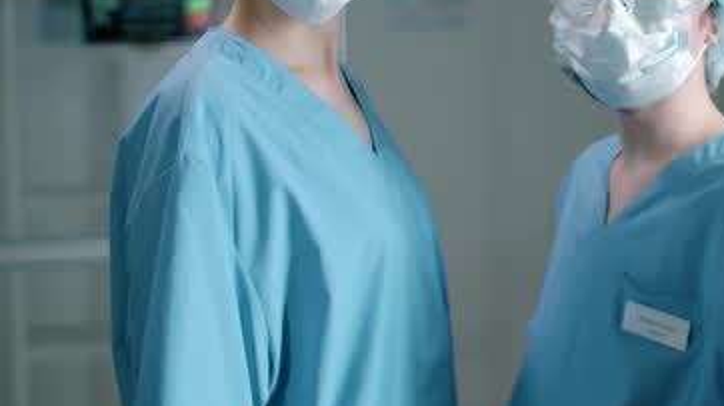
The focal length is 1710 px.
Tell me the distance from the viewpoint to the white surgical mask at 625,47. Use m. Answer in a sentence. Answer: The camera is 1.56 m from the white surgical mask at 625,47.
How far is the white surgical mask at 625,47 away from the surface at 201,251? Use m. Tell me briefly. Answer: 0.42 m
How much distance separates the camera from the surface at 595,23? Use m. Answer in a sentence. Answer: I'd say 1.58 m.
